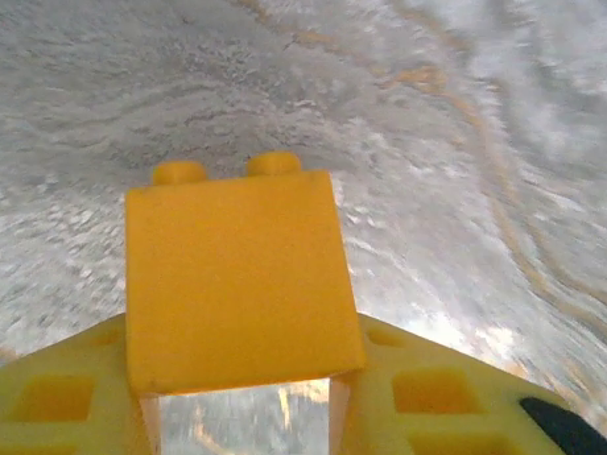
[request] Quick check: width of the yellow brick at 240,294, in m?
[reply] 0.028 m
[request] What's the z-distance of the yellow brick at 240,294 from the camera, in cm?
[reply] 6.6 cm
